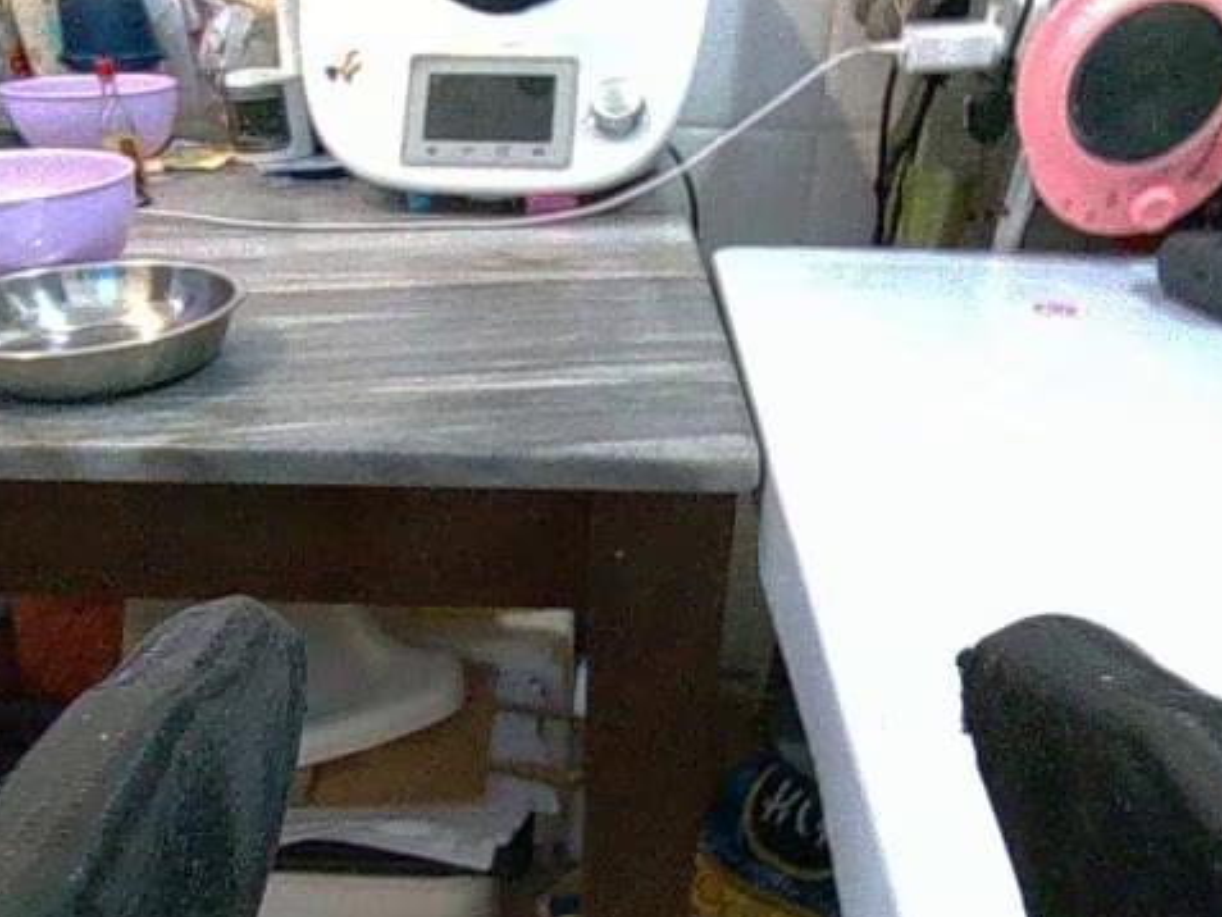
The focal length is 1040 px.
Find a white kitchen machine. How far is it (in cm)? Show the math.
Position in the image: (441, 93)
Opposite edges: (308, 94), (685, 94)
Size in pixels = 685 - 308 = 377 px
True size ≈ 26.5 cm
Distance from the camera = focal length * true size / size in pixels = 1040 * 26.5 / 377 = 73.1 cm
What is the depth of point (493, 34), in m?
0.72
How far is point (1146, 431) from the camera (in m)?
0.41
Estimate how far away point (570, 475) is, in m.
0.40
